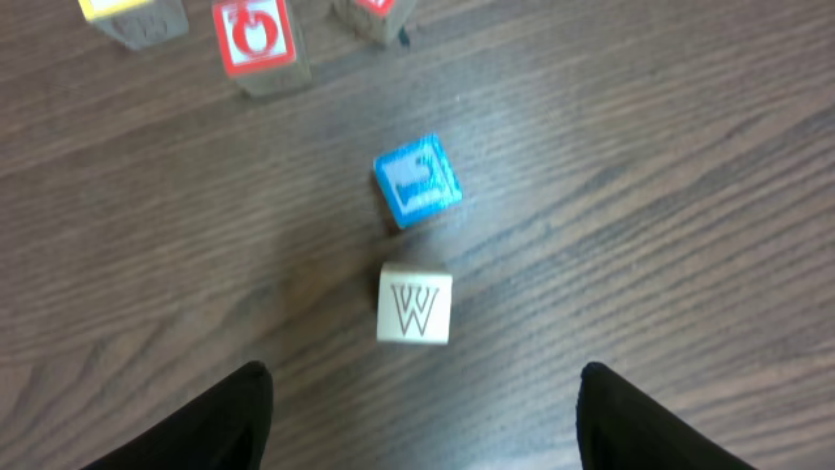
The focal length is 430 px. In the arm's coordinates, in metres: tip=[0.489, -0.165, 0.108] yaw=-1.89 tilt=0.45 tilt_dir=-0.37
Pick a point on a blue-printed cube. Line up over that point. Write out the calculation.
Blue-printed cube: at (415, 175)
Where the gripper would land: (412, 316)
Offset right in the image ≈ 0.000 m
Offset up in the image ≈ 0.058 m
Image right, in the arm's axes = (cos(yaw), sin(yaw)) = (cos(-1.89), sin(-1.89)) = (-0.314, -0.949)
Image up, in the arm's axes = (-sin(yaw), cos(yaw)) = (0.949, -0.314)
Move = offset right × image right + offset up × image up = 0.000 × (-0.314, -0.949) + 0.058 × (0.949, -0.314) = (0.055, -0.018) m
Target = tip + move = (0.489, -0.165) + (0.055, -0.018) = (0.544, -0.183) m
Length of the move = √(0.055² + (-0.018)²) = 0.058 m
Already lined up (within 0.02 m)? 0.058 ≥ 0.02, so no
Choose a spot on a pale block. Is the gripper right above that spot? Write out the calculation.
Pale block: at (140, 21)
Where the gripper would land: (412, 316)
Offset right in the image ≈ -0.117 m
Offset up in the image ≈ 0.122 m
Image right, in the arm's axes = (cos(yaw), sin(yaw)) = (cos(-1.89), sin(-1.89)) = (-0.314, -0.949)
Image up, in the arm's axes = (-sin(yaw), cos(yaw)) = (0.949, -0.314)
Move = offset right × image right + offset up × image up = -0.117 × (-0.314, -0.949) + 0.122 × (0.949, -0.314) = (0.153, 0.073) m
Target = tip + move = (0.489, -0.165) + (0.153, 0.073) = (0.642, -0.092) m
Length of the move = √(0.153² + 0.073²) = 0.170 m
Lined up (within 0.02 m)? 0.170 ≥ 0.02, so no
